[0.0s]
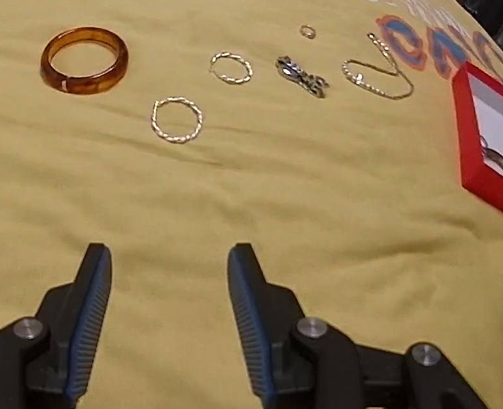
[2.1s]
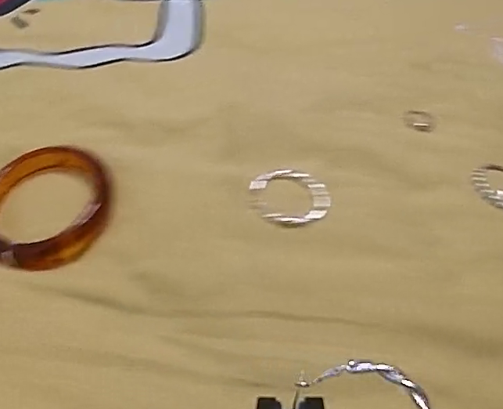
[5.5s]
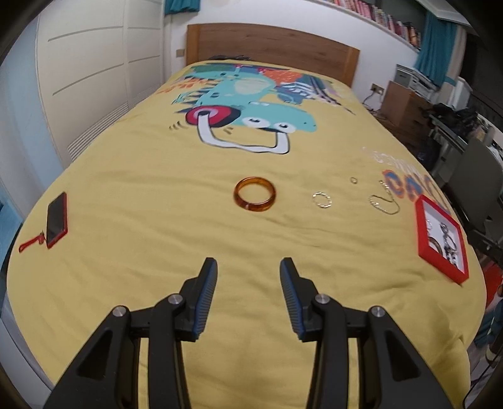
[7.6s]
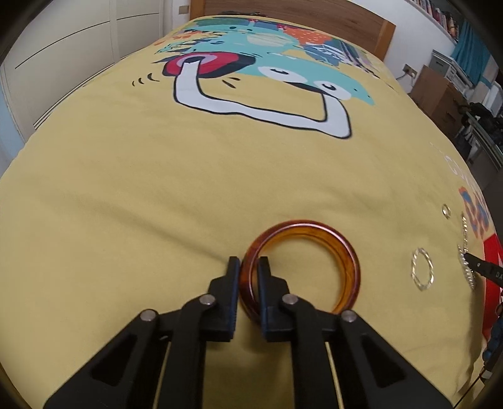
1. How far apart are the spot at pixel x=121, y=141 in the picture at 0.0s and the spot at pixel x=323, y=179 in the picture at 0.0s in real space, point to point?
155 millimeters
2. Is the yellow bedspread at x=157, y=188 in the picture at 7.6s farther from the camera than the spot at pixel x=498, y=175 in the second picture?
No
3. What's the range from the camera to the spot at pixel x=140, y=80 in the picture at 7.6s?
245 millimeters
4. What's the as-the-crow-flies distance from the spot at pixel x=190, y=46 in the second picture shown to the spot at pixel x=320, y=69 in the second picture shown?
100 millimeters
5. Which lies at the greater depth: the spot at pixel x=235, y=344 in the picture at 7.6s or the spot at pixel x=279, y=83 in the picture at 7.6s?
The spot at pixel x=279, y=83 in the picture at 7.6s
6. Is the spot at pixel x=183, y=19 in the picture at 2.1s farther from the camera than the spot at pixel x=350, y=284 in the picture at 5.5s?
Yes
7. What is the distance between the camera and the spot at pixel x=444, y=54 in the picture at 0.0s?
506 millimeters
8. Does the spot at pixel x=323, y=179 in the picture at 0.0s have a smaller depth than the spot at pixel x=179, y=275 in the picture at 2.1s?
No
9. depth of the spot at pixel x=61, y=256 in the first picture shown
216 millimeters
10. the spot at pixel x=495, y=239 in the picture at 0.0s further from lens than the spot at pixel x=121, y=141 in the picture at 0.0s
Yes
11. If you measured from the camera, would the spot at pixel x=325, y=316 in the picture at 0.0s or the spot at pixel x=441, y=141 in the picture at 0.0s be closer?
The spot at pixel x=325, y=316 in the picture at 0.0s
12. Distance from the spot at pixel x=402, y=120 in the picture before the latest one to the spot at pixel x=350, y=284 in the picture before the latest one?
1864 millimeters
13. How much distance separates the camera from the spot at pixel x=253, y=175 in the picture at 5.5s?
384 millimeters
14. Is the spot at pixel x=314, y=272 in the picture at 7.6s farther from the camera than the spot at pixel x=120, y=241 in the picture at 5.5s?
No
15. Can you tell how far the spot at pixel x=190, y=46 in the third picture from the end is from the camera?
359 millimeters
